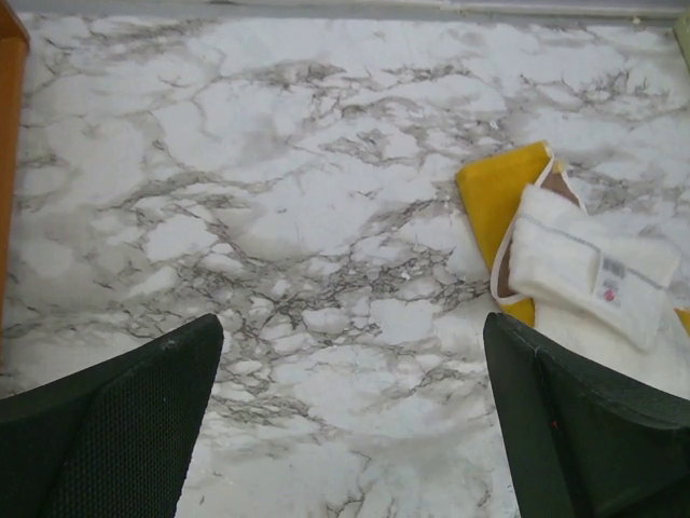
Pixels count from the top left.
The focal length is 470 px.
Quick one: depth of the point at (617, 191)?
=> 48.7 cm.
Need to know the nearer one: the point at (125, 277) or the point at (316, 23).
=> The point at (125, 277).
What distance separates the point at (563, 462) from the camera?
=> 8.7 cm.
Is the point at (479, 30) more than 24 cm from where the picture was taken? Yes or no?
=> Yes.
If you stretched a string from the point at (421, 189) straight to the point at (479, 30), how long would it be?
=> 23.3 cm.
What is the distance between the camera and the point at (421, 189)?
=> 45.8 cm.
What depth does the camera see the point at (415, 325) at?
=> 41.0 cm.
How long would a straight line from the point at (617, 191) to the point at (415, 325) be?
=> 27.9 cm.
